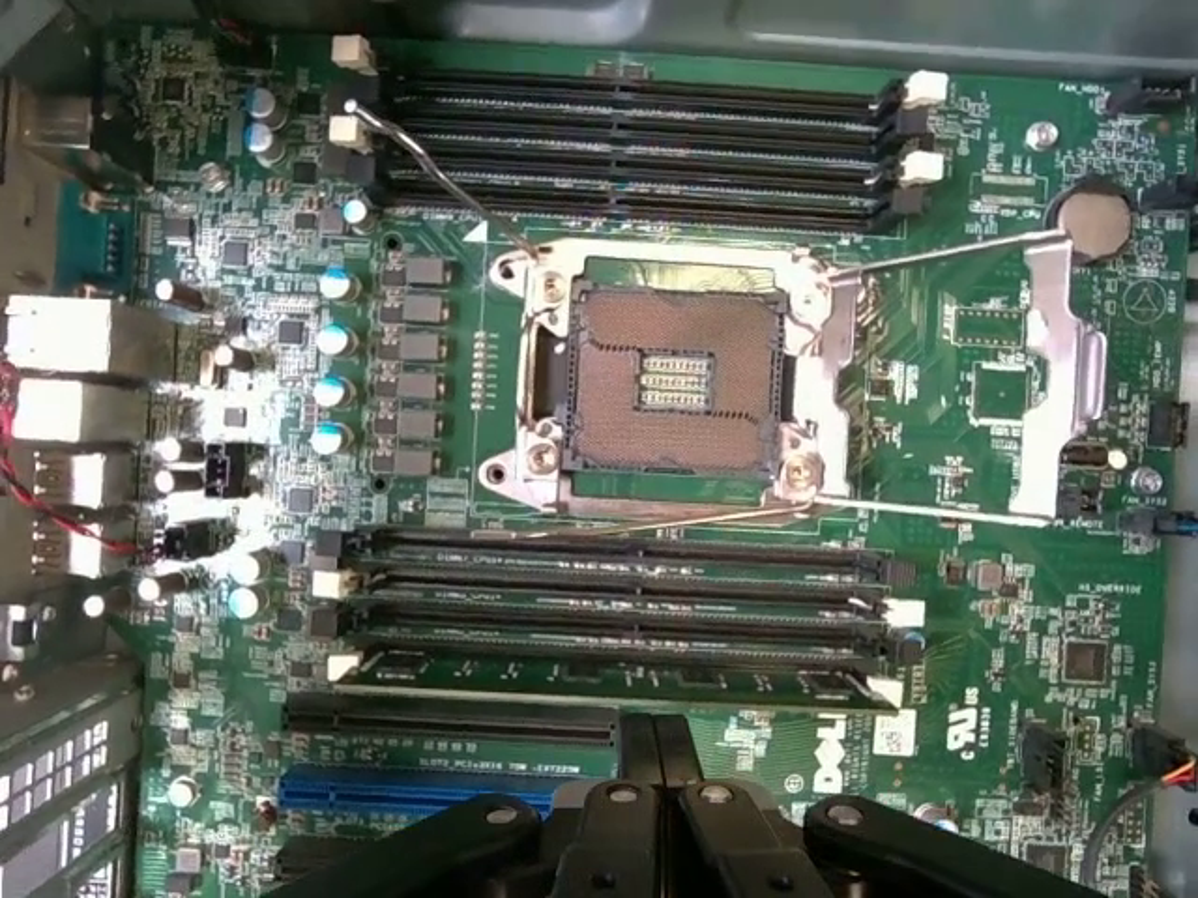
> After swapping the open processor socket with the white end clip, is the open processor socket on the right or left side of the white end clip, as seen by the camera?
Right.
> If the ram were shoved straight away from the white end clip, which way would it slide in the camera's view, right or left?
Left.
